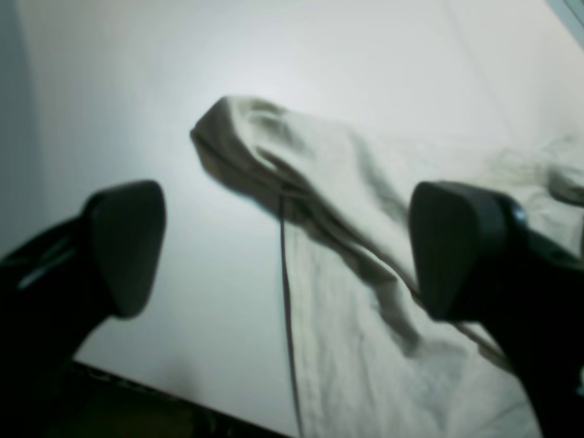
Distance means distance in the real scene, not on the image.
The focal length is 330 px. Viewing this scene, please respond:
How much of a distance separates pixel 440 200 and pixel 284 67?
0.786 ft

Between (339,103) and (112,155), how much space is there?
0.189 m

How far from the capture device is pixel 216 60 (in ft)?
0.840

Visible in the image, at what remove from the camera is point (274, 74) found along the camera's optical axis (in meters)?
0.275

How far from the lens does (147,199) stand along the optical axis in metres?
0.086

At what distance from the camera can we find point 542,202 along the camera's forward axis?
36.4 centimetres

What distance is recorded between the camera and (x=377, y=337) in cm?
26.6

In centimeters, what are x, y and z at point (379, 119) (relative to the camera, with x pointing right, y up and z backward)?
(8.2, 9.4, -31.2)

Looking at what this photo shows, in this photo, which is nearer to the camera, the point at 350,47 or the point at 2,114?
the point at 2,114

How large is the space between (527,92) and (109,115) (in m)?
0.497

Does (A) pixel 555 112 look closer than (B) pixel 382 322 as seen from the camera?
No

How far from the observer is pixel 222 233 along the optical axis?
0.764ft

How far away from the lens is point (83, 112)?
0.211m

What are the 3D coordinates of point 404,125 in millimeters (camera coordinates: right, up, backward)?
(110, 92, -325)

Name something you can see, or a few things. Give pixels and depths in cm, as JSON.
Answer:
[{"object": "t-shirt", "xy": [235, 139], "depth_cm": 22.9}]

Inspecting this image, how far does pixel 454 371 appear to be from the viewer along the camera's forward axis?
28.4cm

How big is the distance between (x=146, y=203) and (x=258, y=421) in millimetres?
194
